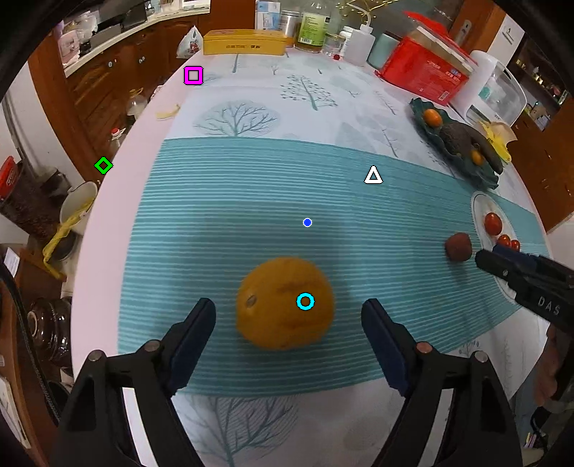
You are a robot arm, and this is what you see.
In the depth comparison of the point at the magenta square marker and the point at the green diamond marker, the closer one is the point at the magenta square marker.
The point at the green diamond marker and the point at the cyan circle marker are 124.6 centimetres apart.
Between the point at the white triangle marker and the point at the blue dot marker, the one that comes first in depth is the point at the blue dot marker.
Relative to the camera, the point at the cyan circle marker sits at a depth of 10.5 centimetres.
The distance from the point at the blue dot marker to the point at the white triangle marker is 10.5 centimetres.
